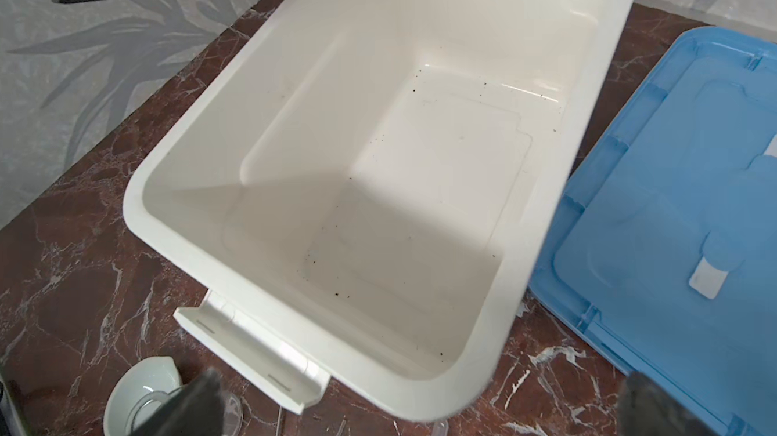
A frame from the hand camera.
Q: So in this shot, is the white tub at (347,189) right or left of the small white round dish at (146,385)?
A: right
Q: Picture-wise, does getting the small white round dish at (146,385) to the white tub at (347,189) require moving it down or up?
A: up
